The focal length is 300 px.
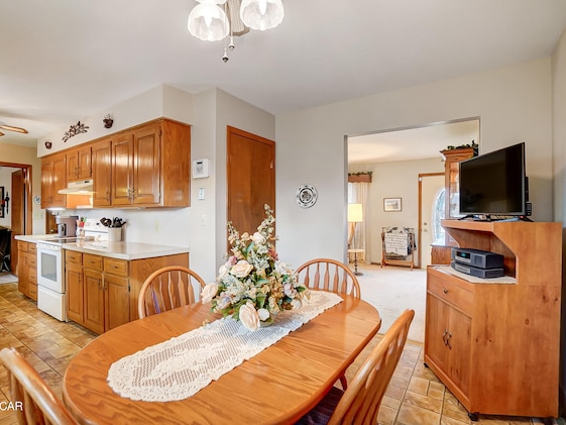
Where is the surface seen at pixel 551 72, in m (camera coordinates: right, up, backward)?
(1.95, 1.02, -2.27)

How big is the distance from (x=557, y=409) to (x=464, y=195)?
4.69 ft

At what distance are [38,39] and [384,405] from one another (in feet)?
10.9

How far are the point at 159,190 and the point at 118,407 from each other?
2278mm

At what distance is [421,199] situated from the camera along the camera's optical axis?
22.0 feet

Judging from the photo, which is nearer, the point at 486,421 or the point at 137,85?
the point at 486,421

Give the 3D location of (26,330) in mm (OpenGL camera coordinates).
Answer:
(-2618, -1204, -2961)

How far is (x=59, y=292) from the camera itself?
320 cm

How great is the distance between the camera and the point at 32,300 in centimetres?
391

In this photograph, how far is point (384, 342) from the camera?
0.85m

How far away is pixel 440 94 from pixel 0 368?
428 cm

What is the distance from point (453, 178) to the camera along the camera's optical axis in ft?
12.9

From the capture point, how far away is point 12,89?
275 cm

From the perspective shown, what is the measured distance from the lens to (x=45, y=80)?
8.44ft

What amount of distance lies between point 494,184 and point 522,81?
0.93 metres

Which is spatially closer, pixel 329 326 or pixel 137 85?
pixel 329 326

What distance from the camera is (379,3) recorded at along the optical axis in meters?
1.70

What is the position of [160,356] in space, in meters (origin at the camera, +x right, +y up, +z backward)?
(-0.42, -0.50, -1.02)

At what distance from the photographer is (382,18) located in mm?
1831

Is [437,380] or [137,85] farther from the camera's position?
[137,85]

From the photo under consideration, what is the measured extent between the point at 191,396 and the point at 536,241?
2.03m

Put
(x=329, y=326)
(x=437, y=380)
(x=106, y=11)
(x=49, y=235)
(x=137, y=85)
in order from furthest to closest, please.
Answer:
(x=49, y=235)
(x=137, y=85)
(x=437, y=380)
(x=106, y=11)
(x=329, y=326)

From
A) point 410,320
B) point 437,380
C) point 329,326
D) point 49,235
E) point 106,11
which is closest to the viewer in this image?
point 410,320
